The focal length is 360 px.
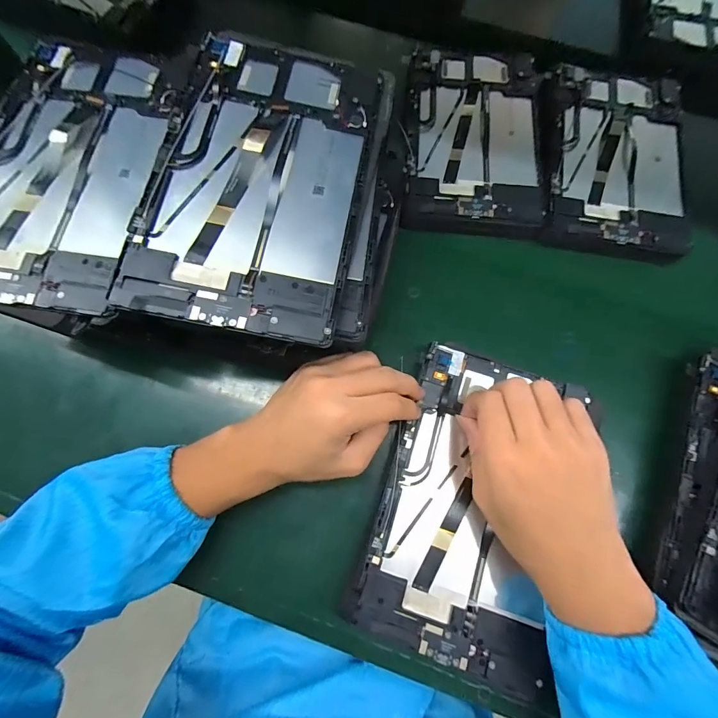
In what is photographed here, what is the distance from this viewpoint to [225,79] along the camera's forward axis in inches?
11.21

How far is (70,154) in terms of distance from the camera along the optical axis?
28.3 cm

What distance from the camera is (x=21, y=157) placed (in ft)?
0.937

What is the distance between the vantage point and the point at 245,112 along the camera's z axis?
0.919 ft

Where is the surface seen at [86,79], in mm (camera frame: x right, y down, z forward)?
(-230, -236, 306)

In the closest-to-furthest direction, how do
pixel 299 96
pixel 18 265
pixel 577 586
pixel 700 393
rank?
pixel 577 586
pixel 18 265
pixel 299 96
pixel 700 393

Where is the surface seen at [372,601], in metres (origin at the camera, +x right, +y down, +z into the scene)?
(0.011, 0.187, 0.279)

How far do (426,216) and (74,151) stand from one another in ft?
1.010

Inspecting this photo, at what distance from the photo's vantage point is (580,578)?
228 millimetres

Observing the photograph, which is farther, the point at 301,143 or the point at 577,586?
the point at 301,143

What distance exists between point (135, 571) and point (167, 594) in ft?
3.526

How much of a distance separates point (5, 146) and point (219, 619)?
1.655ft

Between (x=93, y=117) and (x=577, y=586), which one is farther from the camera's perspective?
(x=93, y=117)

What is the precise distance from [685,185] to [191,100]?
1.650ft

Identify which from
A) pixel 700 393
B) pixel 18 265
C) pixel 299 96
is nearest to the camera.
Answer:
pixel 18 265

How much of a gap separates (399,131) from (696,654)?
49.6 centimetres

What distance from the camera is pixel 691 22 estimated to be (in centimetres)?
46.7

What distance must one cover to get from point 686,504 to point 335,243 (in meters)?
0.354

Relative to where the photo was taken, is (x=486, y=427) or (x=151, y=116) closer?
(x=486, y=427)

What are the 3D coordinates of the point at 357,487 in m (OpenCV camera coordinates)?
(-0.001, 0.115, 0.324)

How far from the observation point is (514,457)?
0.245 metres

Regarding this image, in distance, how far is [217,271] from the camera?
0.813 ft

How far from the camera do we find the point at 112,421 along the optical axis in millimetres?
346
